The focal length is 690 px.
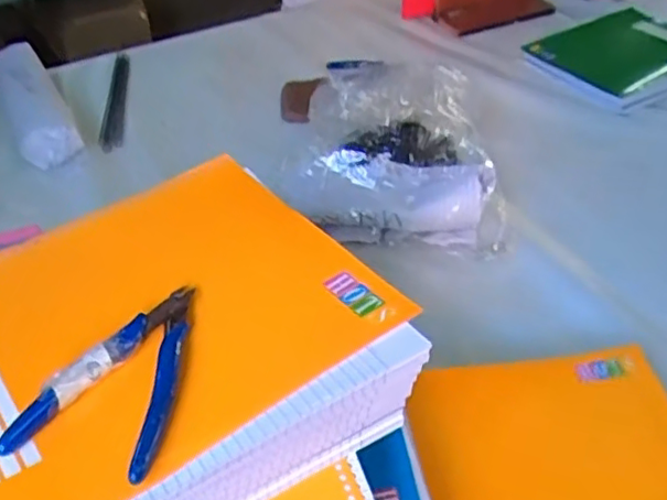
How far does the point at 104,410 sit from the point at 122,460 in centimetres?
3.3

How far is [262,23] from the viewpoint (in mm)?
1261

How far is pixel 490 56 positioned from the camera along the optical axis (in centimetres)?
110.3

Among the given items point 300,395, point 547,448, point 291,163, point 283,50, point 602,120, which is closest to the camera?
point 300,395

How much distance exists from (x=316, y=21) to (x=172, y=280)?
37.92 inches

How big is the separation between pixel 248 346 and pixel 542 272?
0.439m

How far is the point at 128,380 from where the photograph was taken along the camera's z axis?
1.080 feet

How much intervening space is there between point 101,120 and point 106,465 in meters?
0.761

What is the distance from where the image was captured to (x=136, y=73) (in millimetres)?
1088

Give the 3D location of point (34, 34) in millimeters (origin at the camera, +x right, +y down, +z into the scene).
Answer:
(-1119, -808, 2521)

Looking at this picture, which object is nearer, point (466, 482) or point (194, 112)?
point (466, 482)

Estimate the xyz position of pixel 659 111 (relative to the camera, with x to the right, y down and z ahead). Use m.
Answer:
(0.445, -0.189, 0.956)

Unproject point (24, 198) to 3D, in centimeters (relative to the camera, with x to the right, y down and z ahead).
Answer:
(-39.7, -6.6, 86.4)

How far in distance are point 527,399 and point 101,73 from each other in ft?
2.796

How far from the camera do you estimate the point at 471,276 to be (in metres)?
0.700

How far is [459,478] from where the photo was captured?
1.834ft

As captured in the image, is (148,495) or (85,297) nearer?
(148,495)

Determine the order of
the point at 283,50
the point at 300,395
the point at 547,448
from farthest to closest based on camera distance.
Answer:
the point at 283,50, the point at 547,448, the point at 300,395

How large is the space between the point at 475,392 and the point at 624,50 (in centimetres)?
81.7

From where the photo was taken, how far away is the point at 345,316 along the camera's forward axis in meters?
0.369

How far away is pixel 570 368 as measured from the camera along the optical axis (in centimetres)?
55.0

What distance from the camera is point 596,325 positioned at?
67.3 cm

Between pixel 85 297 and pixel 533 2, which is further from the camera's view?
pixel 533 2
